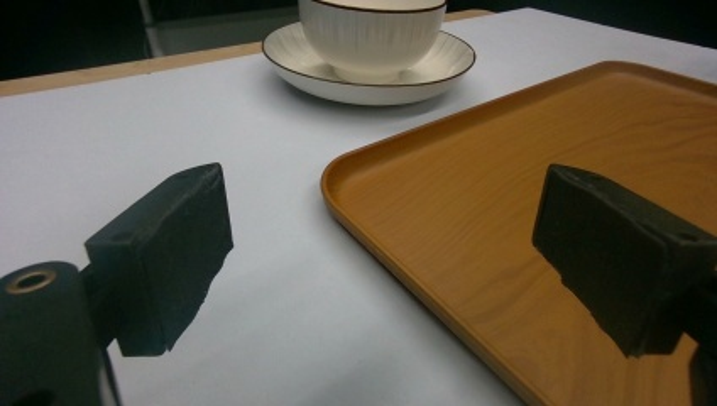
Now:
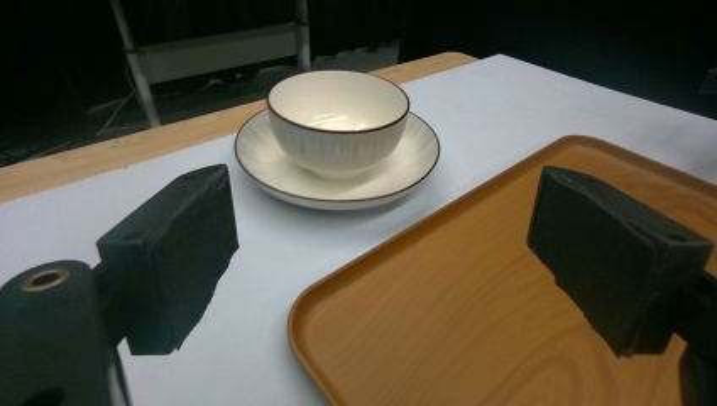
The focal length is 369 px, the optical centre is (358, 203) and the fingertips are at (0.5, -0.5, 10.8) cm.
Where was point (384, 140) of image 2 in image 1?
[420, 32]
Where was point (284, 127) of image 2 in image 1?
[316, 11]
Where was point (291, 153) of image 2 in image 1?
[323, 47]
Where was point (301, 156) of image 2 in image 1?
[334, 46]
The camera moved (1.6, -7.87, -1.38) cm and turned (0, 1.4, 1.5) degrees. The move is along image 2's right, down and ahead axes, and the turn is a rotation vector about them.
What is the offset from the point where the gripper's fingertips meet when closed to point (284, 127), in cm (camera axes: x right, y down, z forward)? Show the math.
Match in image 1: (316, 11)
Lens distortion: small
Without the rotation = (316, 11) rotated by (0, -1.4, -1.5) degrees = (302, 12)
Shift in y = 12 - 127 = -115 px
Pixels from centre = 12 - 203 = -191 px
Depth = (focal length * move down - pixels from centre * move ahead) / shift = (369 * (-7.87) - (-191) * (-1.38)) / (-115) = (-2904.03 - 263.58) / (-115) = -3167.61 / (-115) = 27.5 cm
Right of the camera = (x - centre x) * depth / focal length = (284 - 358) * 27.5 / 369 = -5.5 cm
Down from the camera = (y - centre y) * depth / focal length = (127 - 203) * 27.5 / 369 = -5.7 cm
From the fingertips = (right, down, depth) - fingertips = (-5.5, -5.7, 27.5) - (0.5, -0.5, 10.8) = (-6.0, -5.2, 16.7) cm
Would the fingertips close on that exact spot? no
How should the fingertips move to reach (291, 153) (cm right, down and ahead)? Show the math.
Match in image 1: (323, 47)
Lens distortion: small
Without the rotation = (323, 47) rotated by (0, -1.4, -1.5) degrees = (310, 48)
Shift in y = 48 - 153 = -105 px
Pixels from centre = 48 - 203 = -155 px
Depth = (focal length * move down - pixels from centre * move ahead) / shift = (369 * (-7.87) - (-155) * (-1.38)) / (-105) = (-2904.03 - 213.9) / (-105) = -3117.93 / (-105) = 29.7 cm
Right of the camera = (x - centre x) * depth / focal length = (291 - 358) * 29.7 / 369 = -5.4 cm
Down from the camera = (y - centre y) * depth / focal length = (153 - 203) * 29.7 / 369 = -4.0 cm
From the fingertips = (right, down, depth) - fingertips = (-5.4, -4.0, 29.7) - (0.5, -0.5, 10.8) = (-5.9, -3.5, 18.9) cm
Would the fingertips close on that exact spot? no
